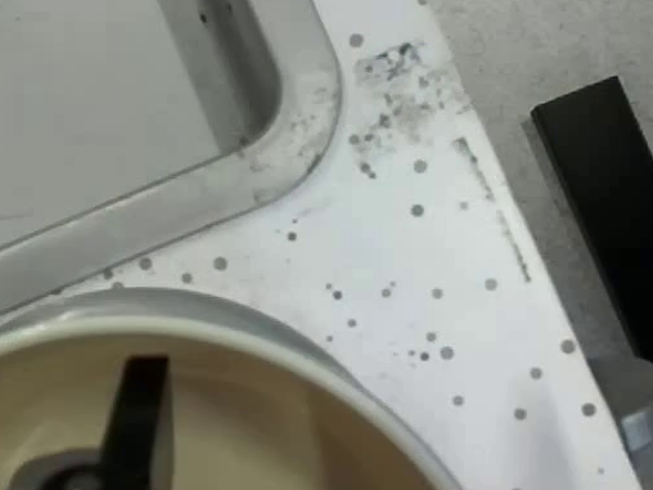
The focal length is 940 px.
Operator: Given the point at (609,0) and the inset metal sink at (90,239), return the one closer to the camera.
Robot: The inset metal sink at (90,239) is nearer the lens.
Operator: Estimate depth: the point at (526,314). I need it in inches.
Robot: It's 8.4in away.
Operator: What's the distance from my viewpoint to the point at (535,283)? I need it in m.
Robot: Maybe 0.215m.
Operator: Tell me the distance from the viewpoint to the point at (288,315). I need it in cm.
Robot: The camera is 21.5cm from the point at (288,315).
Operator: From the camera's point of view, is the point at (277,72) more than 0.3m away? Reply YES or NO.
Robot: NO
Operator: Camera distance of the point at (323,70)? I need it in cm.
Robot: Approximately 22.1cm.
